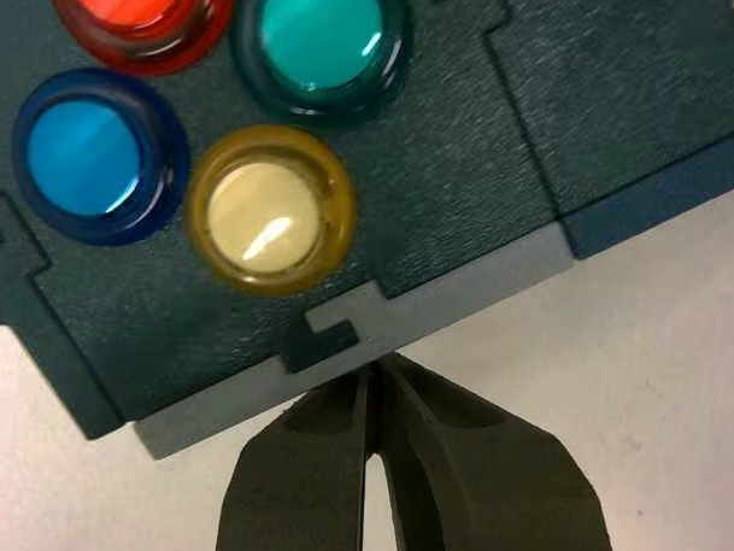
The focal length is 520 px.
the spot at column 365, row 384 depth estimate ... 11.3 cm.
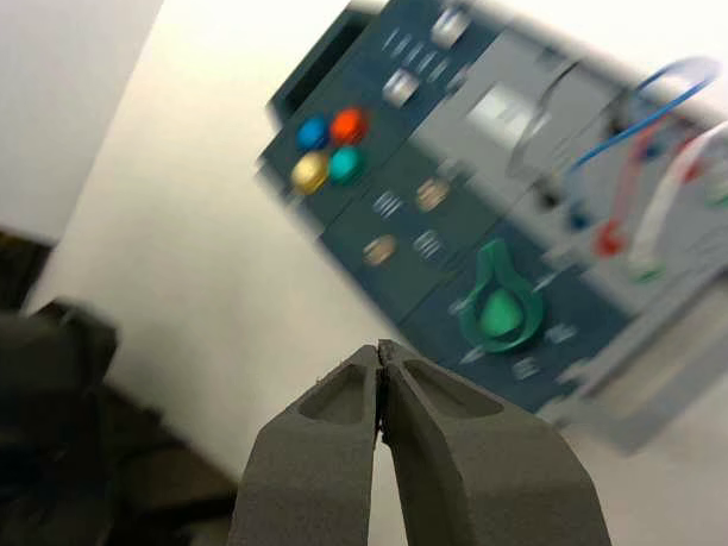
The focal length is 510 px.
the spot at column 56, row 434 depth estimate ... 43.2 cm.
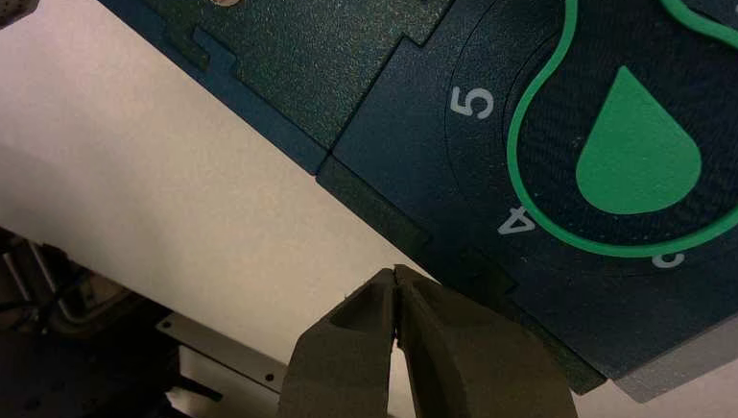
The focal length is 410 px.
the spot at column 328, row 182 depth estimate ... 12.4 cm.
